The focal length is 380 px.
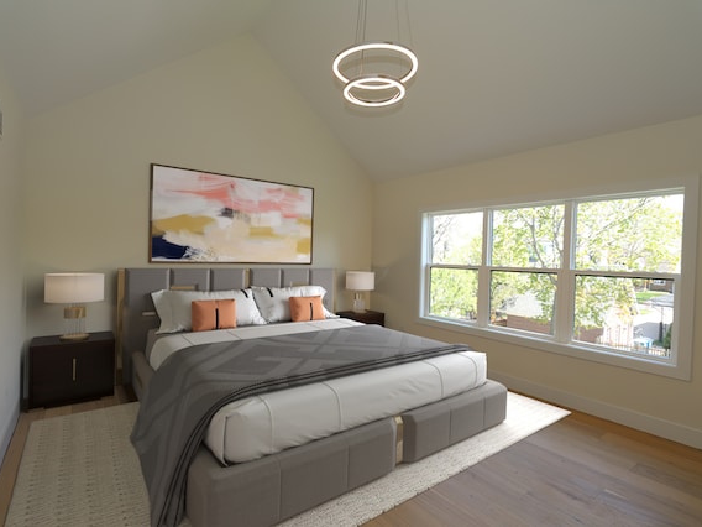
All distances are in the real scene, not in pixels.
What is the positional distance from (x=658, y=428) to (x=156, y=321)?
4482mm

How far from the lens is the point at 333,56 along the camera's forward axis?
13.2 ft

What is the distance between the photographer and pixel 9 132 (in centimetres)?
255

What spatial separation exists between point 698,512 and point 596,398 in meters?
1.30

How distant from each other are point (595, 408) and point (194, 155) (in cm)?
458

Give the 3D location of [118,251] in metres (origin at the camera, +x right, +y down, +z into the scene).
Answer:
(-2.27, -0.11, 3.66)

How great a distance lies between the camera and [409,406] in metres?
2.45

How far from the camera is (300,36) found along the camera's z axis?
4.01 metres

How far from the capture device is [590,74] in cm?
294

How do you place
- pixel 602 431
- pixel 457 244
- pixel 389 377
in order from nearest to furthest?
pixel 389 377
pixel 602 431
pixel 457 244

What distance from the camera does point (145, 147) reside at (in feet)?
12.3

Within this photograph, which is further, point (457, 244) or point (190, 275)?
point (457, 244)

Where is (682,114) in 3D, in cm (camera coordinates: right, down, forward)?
(252, -113, 287)

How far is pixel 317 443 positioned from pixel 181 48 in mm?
3768

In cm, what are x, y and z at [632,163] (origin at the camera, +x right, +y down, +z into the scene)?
(234, -83, 315)

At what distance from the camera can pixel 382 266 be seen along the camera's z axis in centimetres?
554

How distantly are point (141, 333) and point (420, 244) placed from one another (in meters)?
3.36

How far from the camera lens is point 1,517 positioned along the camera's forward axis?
6.00 feet

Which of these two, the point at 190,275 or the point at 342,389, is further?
the point at 190,275

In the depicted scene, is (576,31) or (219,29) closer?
(576,31)

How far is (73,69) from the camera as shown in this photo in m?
2.88

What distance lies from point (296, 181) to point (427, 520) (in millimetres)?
3886

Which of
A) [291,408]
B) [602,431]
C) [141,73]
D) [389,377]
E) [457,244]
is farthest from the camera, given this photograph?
[457,244]
